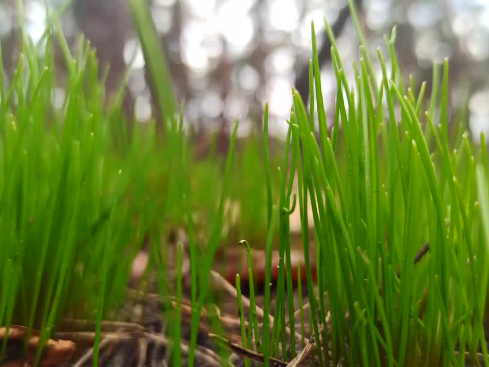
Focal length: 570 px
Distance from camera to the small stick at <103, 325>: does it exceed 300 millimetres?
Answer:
no
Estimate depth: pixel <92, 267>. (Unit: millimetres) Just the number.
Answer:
172
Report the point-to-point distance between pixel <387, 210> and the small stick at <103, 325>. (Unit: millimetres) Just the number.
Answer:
97
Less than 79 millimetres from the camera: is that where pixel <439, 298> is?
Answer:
no
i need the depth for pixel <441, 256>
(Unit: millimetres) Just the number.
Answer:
135
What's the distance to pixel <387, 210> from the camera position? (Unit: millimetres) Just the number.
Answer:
144
